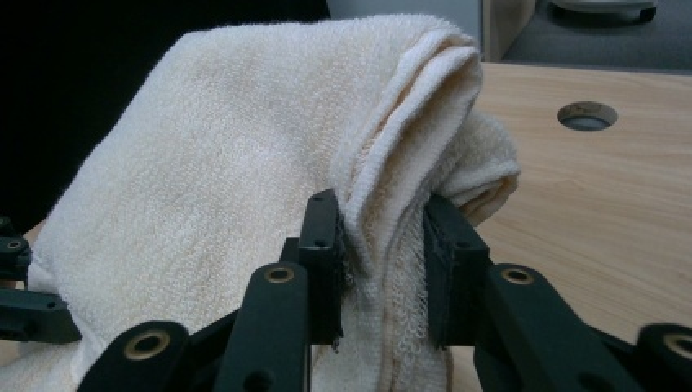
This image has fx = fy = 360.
**Question:** In this picture, how far from the camera is point (557, 147)?
[a] 32.6cm [b] 50.7cm [c] 122.2cm [d] 78.7cm
**Answer:** [a]

**Question:** In this picture, how far from the camera is point (322, 276)?
[a] 34.4cm [b] 15.9cm [c] 7.3cm [d] 3.4cm
**Answer:** [c]

**Question:** In this picture, how far from the camera is point (46, 296)?
[a] 6.7cm [b] 14.6cm
**Answer:** [b]

**Question:** In this picture, how far from the camera is point (683, 182)?
[a] 52.9cm [b] 26.8cm
**Answer:** [b]

**Question:** In this picture, how far from the camera is point (617, 20)?
[a] 147.8cm [b] 91.6cm [c] 56.8cm [d] 238.3cm
**Answer:** [a]

**Question:** In this picture, how far from the camera is point (671, 61)?
[a] 265.7cm [b] 121.7cm
**Answer:** [b]

**Question:** Depth reading at point (585, 131)?
[a] 63.8cm [b] 33.1cm
**Answer:** [b]

**Question:** Measure how far point (322, 276) and point (617, 20) are from each other.
[a] 54.0cm [b] 103.0cm [c] 196.3cm [d] 374.2cm
**Answer:** [c]

